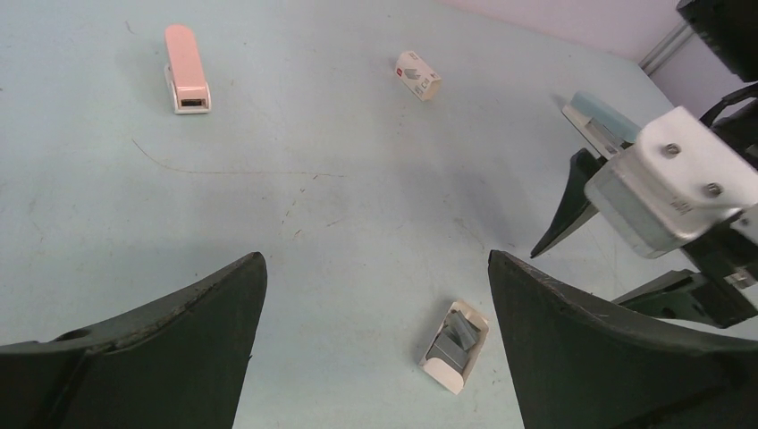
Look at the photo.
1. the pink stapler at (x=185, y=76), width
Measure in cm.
2.9 cm
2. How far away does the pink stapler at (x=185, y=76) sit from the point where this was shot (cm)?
29.8 cm
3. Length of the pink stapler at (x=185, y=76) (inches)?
2.7 in
